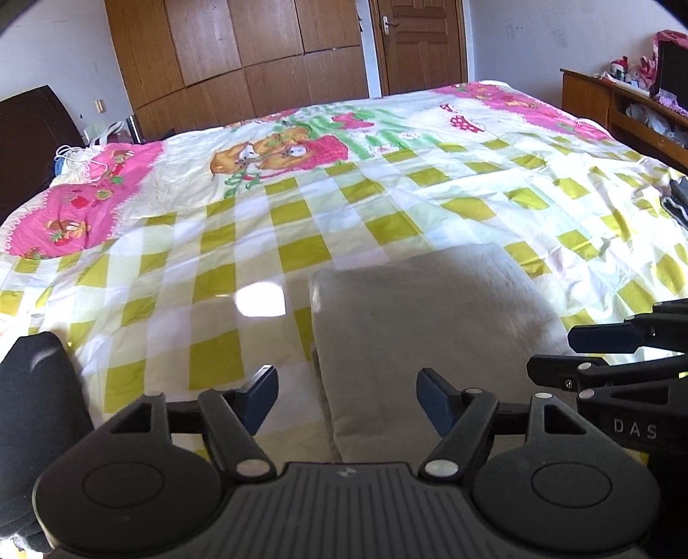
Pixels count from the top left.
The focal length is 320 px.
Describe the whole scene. A bed in a bedroom is covered with a white and yellow-green checked sheet that has pink patches and cartoon-like pictures. A grey piece of fabric lies on it, with dark cloth items near the left and right edges. Black gripper parts fill the foreground, and wooden panels, a brown door and a wooden piece of furniture are at the back.
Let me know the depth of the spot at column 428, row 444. 17.5cm
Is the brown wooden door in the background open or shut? It looks shut.
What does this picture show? A black robotic gripper is held in front of a bed with a grey piece of fabric lying on its checked sheet.
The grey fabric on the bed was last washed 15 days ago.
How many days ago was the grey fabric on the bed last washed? It was last washed 15 days ago.
